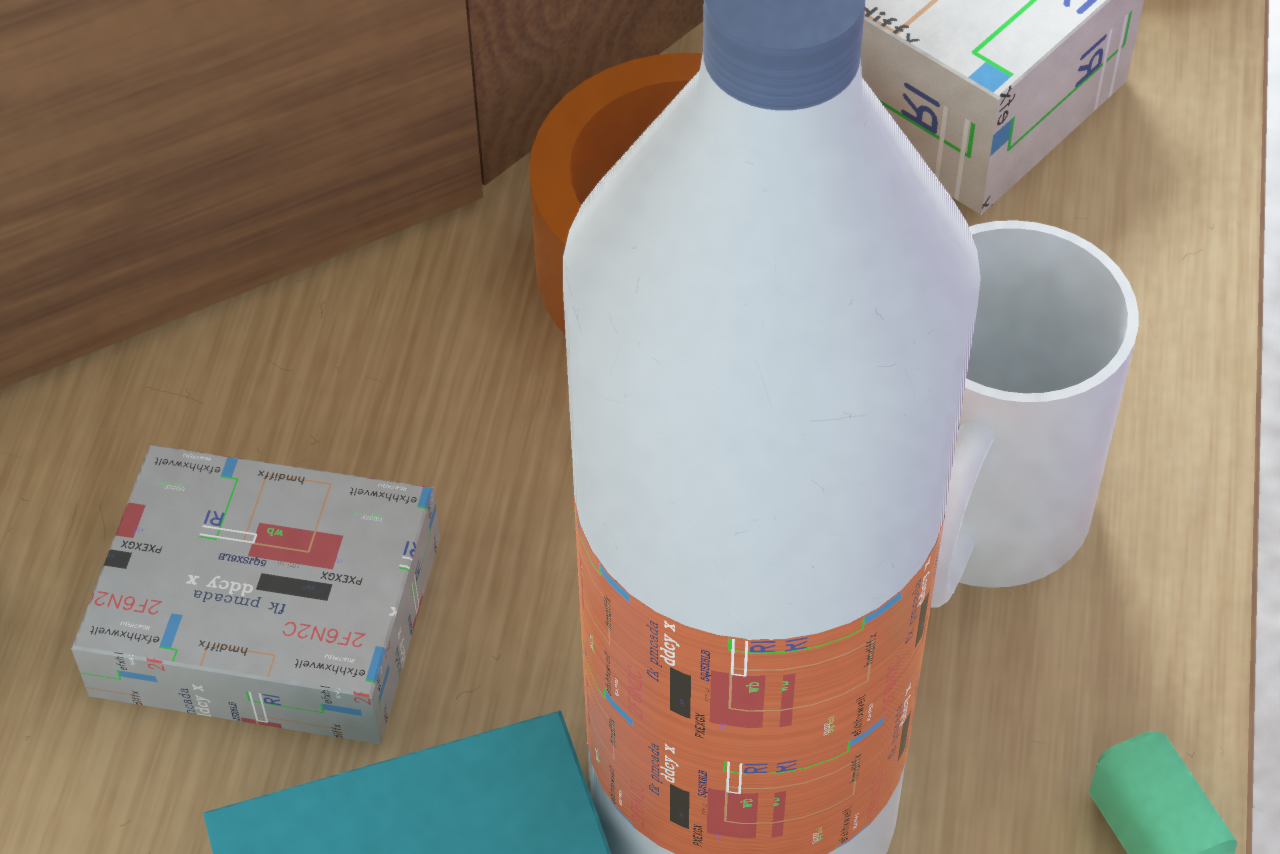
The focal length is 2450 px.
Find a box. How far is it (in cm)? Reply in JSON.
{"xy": [260, 594], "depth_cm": 71.2}
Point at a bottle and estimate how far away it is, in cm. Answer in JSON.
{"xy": [762, 445], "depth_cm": 49.4}
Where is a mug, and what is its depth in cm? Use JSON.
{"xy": [1034, 439], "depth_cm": 68.4}
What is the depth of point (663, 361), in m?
0.491
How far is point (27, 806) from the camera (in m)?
0.704
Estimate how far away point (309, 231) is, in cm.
80.7
